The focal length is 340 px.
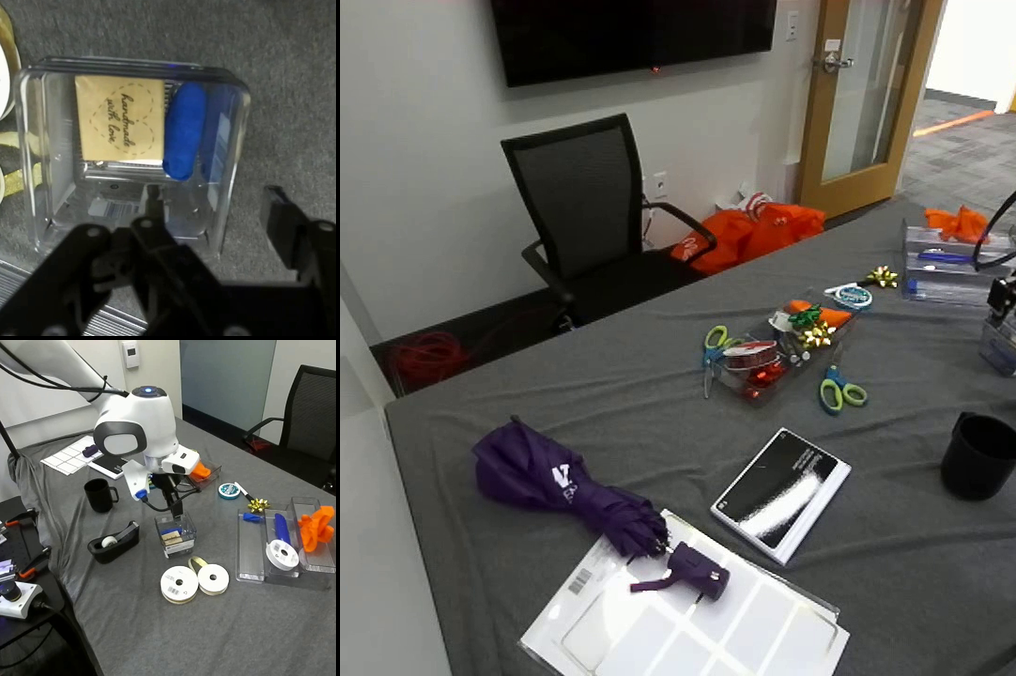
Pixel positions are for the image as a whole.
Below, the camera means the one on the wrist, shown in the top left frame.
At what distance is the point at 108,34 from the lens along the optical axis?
0.745 feet

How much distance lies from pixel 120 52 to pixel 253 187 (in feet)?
0.48

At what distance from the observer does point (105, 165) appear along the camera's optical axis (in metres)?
0.25

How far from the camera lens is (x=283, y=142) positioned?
26.2 centimetres

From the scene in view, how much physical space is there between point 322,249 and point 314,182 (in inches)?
7.32

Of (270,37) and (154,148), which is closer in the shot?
(154,148)

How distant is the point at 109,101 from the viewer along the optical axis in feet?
0.63

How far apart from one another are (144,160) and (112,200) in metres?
0.05

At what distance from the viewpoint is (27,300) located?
84mm

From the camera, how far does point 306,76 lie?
0.24m

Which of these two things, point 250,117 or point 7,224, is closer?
point 250,117

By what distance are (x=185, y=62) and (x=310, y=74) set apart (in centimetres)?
8.7

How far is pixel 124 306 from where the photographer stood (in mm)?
334

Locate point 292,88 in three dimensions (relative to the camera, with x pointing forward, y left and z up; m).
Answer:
(0.244, -0.087, 0.056)

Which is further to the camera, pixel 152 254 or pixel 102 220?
pixel 102 220

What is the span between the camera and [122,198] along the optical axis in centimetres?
24.2

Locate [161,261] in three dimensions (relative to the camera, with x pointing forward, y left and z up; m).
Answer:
(0.095, 0.002, -0.026)
